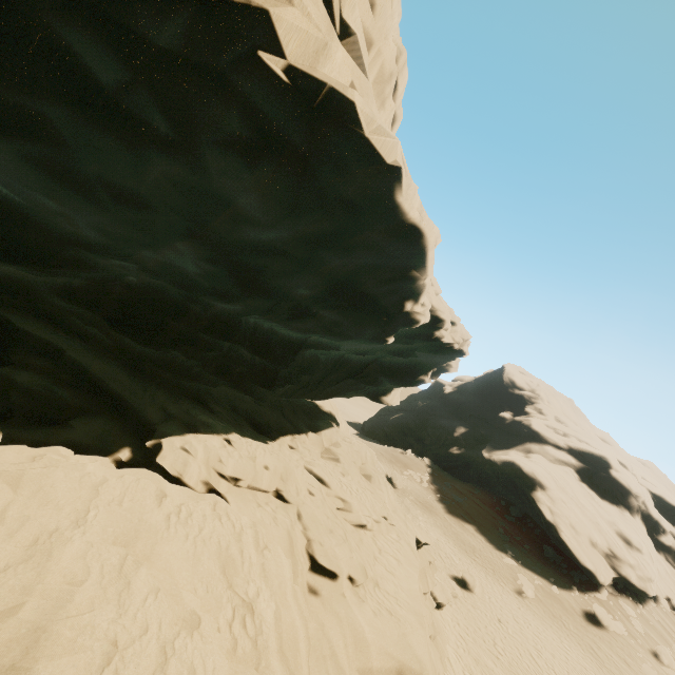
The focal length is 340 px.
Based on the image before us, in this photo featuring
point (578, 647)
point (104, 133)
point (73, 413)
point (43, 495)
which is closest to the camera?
point (104, 133)

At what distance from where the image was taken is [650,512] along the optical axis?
35.7 meters

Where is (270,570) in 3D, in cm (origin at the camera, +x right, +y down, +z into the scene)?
(-109, 377, 547)

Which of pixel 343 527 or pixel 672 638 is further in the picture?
pixel 672 638

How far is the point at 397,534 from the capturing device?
43.5ft

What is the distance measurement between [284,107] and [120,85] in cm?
182

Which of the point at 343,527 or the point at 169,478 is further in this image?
the point at 343,527

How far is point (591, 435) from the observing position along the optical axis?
49844 mm

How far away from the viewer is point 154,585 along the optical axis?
400 cm

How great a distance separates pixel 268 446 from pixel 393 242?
988 cm

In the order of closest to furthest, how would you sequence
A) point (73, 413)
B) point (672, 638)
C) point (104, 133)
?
point (104, 133)
point (73, 413)
point (672, 638)

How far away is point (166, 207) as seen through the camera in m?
5.78

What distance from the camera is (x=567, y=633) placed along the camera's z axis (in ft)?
76.5

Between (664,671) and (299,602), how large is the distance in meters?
34.8

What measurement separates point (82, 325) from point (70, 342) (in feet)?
4.84

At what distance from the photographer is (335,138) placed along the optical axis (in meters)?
4.23

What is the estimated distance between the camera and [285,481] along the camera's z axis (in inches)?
464

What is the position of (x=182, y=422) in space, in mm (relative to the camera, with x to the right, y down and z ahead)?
(-5304, 2915, 11586)

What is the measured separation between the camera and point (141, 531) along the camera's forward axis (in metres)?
4.80

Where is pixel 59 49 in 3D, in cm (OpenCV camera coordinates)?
(-289, -300, 351)

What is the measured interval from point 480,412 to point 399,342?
43.9m

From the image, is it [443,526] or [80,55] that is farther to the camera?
[443,526]

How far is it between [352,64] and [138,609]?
24.2ft
